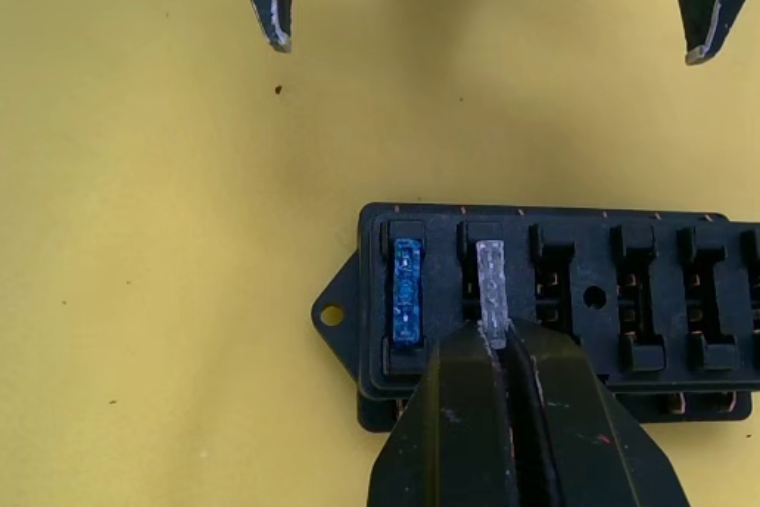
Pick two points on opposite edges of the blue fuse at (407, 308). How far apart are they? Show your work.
Actual size ≈ 2.1 cm
Opposite edges: (407, 238), (407, 347)
Size in pixels = 347 - 238 = 109 px
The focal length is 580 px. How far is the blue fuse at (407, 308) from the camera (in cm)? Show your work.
Distance = focal length × actual size / size in pixels = 580 × 2.1 / 109 = 11.2 cm
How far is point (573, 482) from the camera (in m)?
0.061
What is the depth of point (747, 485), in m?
0.144
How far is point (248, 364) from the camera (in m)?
0.128
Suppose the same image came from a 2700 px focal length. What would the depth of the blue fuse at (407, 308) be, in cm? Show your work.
Distance = focal length × actual size / size in pixels = 2700 × 2.1 / 109 = 52.0 cm
